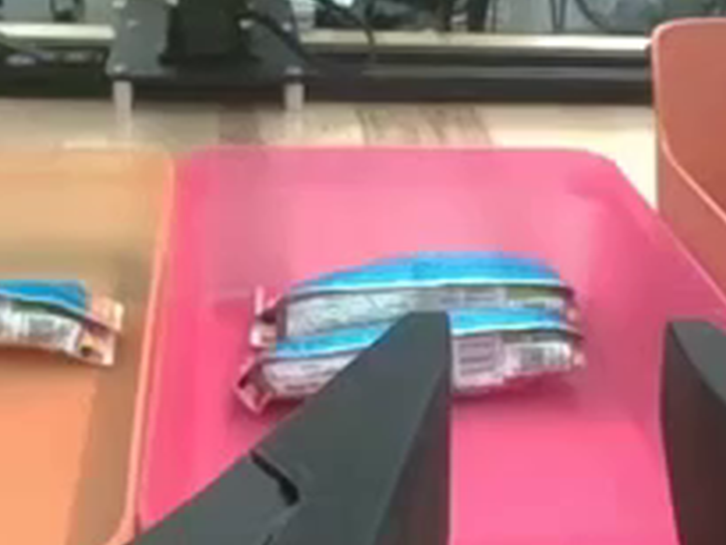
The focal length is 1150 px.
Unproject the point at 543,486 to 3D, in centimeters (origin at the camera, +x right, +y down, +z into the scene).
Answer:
(6.1, 7.1, 39.1)

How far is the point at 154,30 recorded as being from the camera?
2.500 ft

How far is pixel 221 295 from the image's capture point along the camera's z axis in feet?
1.625

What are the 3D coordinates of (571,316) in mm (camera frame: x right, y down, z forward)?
(85, 17, 462)

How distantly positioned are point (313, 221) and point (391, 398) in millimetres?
404

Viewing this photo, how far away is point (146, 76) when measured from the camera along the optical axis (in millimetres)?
708

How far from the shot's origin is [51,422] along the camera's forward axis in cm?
41.6

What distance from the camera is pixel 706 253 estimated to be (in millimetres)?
425

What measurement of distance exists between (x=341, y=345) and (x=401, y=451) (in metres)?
0.346

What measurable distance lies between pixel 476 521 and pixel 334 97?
42.8 cm

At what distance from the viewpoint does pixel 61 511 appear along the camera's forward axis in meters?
0.374

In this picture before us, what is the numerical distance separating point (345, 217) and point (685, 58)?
16.8 centimetres

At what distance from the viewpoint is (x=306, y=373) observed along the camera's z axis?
41.6 cm

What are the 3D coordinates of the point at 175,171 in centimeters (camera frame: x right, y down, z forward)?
(-7.2, -4.0, 45.1)

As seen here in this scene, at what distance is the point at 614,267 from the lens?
48.0cm

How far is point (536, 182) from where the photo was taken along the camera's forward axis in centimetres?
49.4

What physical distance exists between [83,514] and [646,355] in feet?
0.716
